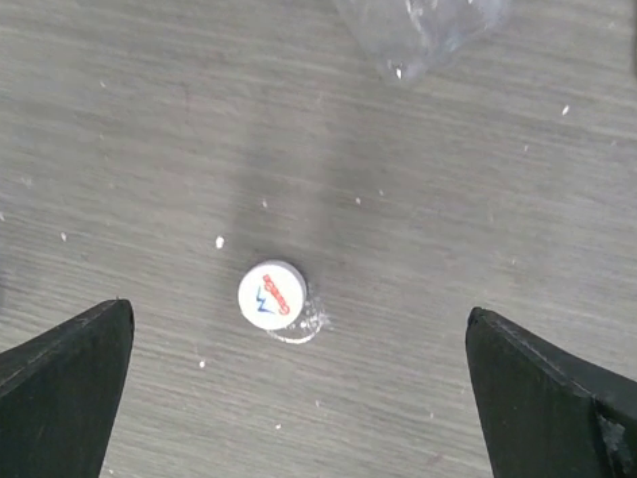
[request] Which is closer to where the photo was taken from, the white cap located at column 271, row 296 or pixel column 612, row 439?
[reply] Pixel column 612, row 439.
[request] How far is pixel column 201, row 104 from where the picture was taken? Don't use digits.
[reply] Twenty-eight centimetres.
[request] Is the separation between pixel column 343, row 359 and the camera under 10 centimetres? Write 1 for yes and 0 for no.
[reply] 0
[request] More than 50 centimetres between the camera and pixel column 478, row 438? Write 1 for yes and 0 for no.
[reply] 0
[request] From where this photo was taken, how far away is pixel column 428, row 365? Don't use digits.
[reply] Twenty-eight centimetres.
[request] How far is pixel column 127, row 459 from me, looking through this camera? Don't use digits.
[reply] Thirty centimetres.
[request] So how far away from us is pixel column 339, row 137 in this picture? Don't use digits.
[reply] Twenty-eight centimetres.
